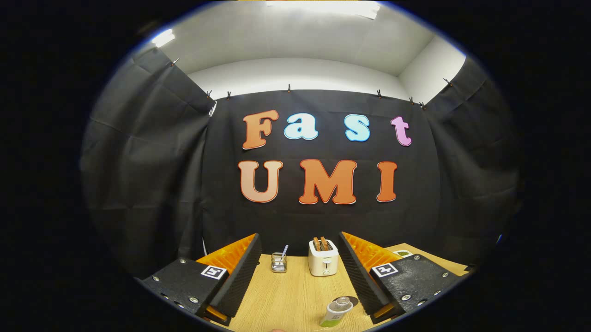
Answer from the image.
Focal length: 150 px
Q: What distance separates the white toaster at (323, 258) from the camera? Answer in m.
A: 0.504
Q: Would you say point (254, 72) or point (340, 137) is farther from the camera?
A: point (254, 72)
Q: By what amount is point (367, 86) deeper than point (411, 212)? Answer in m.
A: 0.432
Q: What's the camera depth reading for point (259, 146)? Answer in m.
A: 0.966
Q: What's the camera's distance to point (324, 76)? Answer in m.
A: 1.272
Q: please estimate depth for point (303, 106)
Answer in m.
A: 1.030
